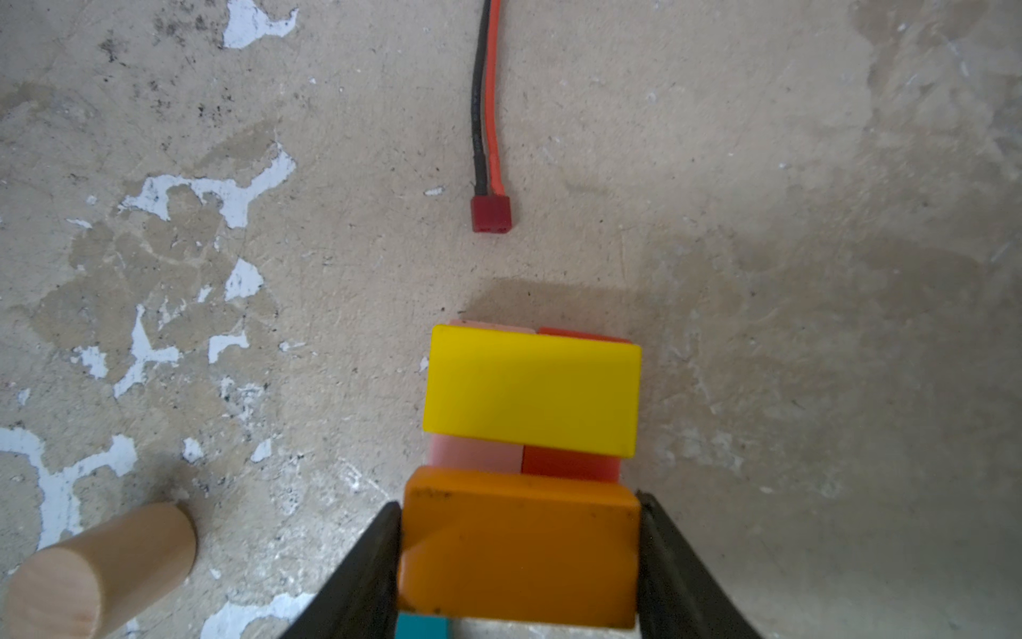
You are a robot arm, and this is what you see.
Report x, y, z in m for the plain tan wood cylinder, relative to the camera, with axes x right, y down, z forward.
-0.115, 0.068, 0.100
